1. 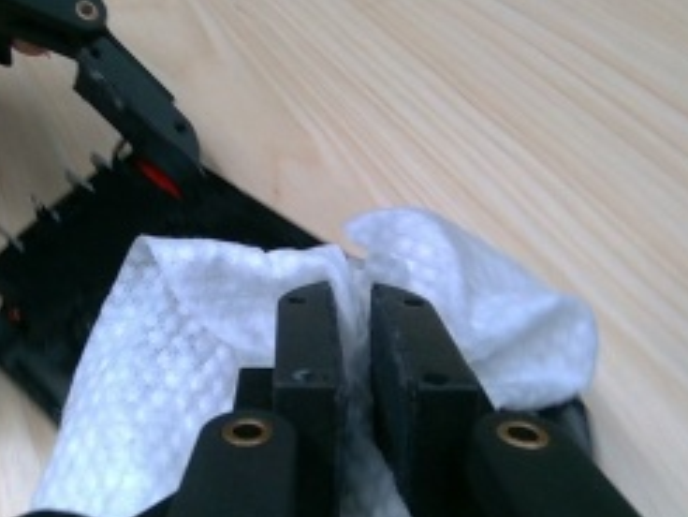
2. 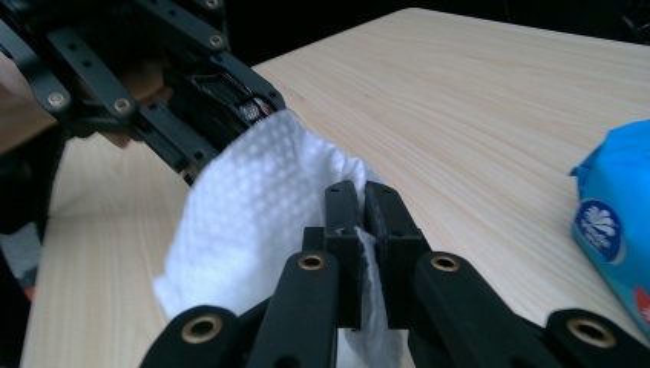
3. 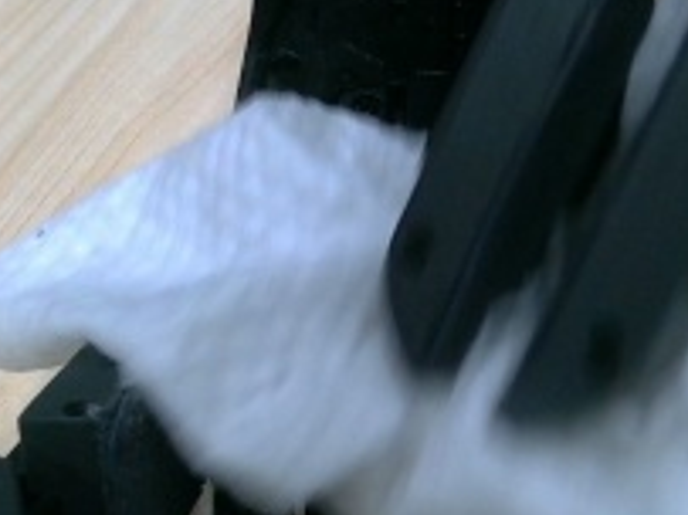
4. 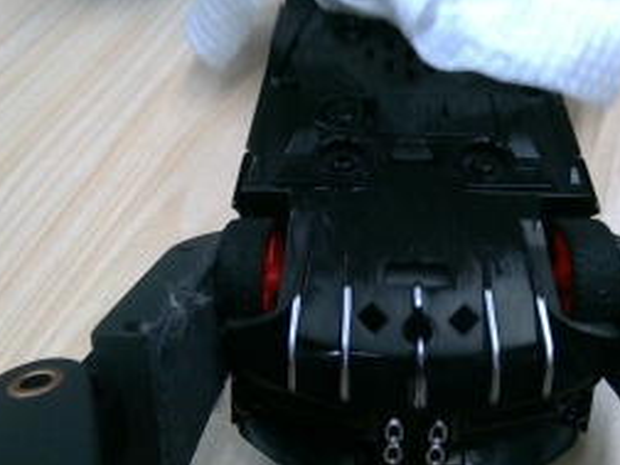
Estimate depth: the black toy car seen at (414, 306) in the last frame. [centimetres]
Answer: 7.4 centimeters
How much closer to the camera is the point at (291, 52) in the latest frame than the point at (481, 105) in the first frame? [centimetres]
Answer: 10.2 centimeters
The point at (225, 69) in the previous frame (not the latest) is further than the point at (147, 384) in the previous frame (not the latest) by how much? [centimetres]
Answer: 9.8 centimeters
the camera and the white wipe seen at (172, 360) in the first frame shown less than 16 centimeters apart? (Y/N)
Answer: Y
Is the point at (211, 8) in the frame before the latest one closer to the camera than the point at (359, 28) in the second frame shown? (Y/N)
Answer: Y
